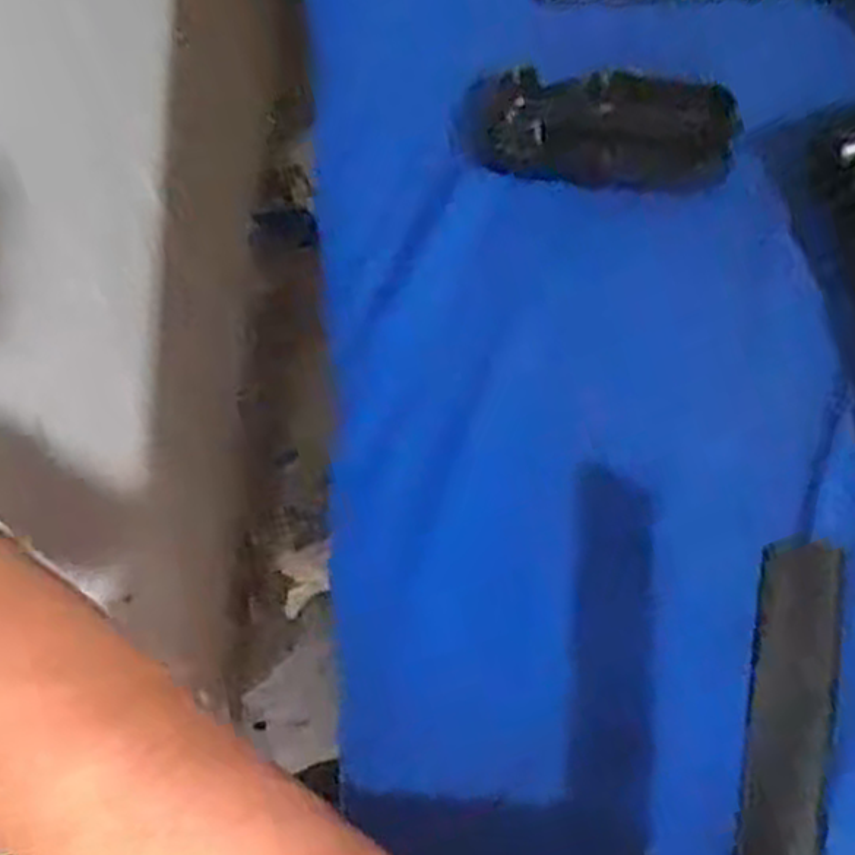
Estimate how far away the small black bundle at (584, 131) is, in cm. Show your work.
Edges: (461, 124), (739, 135)
Physical span ~ 12.6 cm
Apparent span = sqrt((739 - 461)**2 + (135 - 124)**2) = 278 px
Focal length ~ 1120 px
Depth = focal length * physical span / apparent span = 1120 * 12.6 / 278 = 50.8 cm
